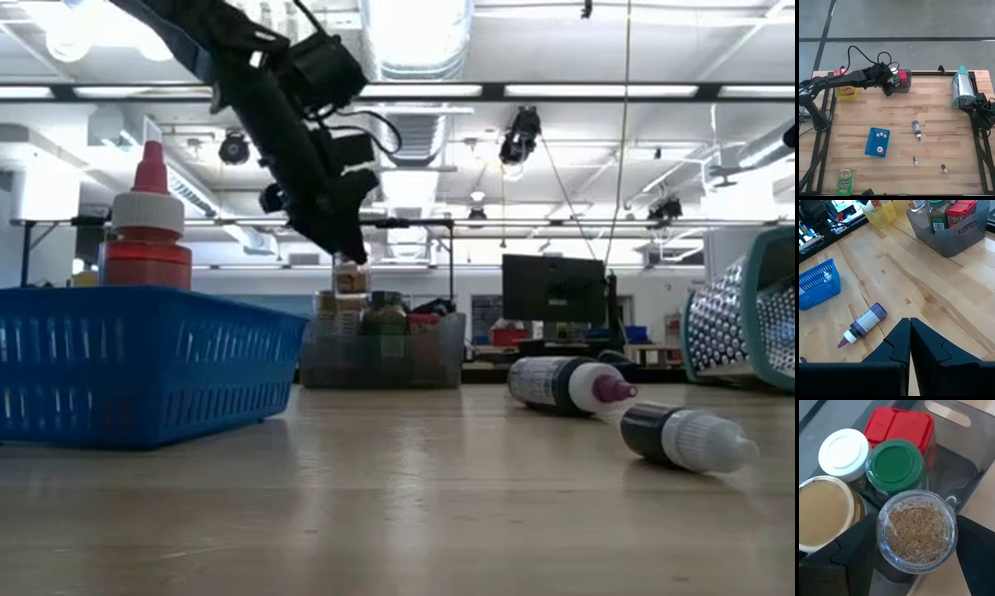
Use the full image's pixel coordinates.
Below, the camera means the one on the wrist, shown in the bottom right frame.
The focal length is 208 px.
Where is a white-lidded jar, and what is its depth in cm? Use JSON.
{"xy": [843, 451], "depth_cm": 17.1}
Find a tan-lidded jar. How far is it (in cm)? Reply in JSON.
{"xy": [817, 510], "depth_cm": 15.6}
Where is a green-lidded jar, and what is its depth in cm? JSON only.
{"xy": [895, 464], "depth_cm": 15.9}
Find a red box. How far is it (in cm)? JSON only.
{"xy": [899, 427], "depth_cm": 20.1}
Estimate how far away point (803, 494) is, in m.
0.163
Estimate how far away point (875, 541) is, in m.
0.095
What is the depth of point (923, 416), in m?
0.201
